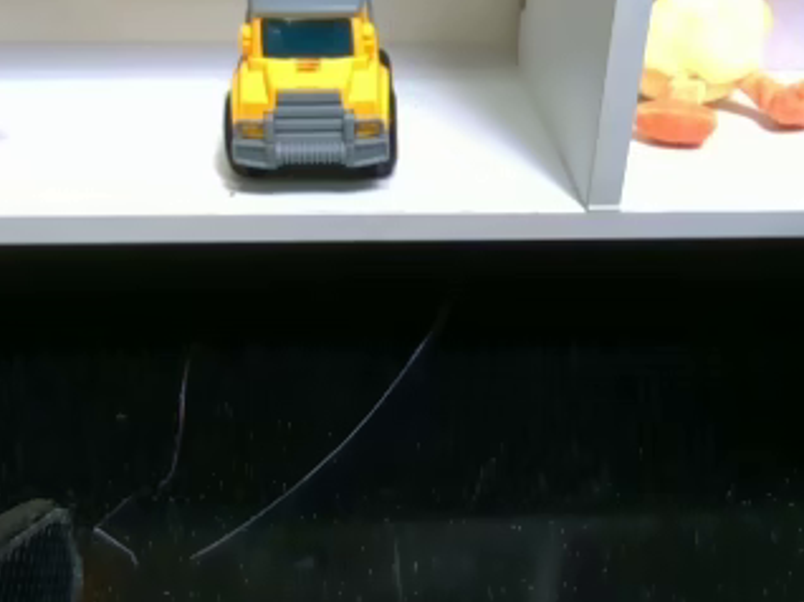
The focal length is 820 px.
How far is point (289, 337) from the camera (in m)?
0.392
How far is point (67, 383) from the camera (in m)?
0.361
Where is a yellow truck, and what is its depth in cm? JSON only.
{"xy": [309, 122], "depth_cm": 28.1}
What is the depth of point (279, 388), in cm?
36.1
